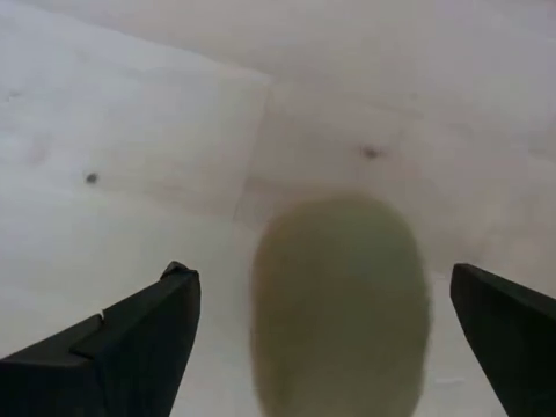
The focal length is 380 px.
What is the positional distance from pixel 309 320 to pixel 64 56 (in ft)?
0.37

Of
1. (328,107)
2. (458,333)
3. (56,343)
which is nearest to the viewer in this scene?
(56,343)

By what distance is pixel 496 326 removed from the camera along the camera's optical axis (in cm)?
8.4

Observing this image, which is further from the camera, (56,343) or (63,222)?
(63,222)

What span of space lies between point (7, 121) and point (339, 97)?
0.10 metres

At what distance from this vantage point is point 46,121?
11.3 cm

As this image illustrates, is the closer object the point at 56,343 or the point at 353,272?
the point at 56,343

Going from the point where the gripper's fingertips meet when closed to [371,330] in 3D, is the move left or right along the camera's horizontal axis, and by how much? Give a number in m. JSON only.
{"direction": "right", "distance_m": 0.020}

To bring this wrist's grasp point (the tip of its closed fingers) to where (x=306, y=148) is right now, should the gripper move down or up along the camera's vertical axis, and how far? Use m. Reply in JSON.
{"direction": "up", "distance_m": 0.039}

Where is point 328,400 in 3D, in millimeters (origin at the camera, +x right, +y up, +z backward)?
(19, -72, -139)

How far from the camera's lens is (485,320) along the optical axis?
8.8 cm

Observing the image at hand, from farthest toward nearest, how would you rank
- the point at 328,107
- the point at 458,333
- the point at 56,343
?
the point at 458,333, the point at 328,107, the point at 56,343

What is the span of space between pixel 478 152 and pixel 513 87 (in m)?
0.02

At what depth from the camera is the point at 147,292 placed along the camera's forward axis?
0.09m

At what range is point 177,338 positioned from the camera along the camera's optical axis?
0.297 feet

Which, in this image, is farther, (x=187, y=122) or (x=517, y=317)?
(x=187, y=122)

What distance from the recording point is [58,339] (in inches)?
2.60

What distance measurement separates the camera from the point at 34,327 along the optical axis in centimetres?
12.9

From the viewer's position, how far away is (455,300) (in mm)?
104

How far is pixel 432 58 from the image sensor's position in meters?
0.11

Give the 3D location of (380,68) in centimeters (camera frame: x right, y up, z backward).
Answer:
(3.1, 4.2, -11.2)

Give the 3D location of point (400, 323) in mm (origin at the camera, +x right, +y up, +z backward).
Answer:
(44, -41, -132)

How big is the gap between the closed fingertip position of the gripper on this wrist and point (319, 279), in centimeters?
1.9

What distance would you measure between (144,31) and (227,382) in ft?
0.39

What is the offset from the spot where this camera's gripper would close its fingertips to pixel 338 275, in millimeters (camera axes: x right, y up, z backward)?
(7, -3, -18)

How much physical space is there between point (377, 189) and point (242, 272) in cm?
5.2

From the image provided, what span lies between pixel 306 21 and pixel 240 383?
0.407ft
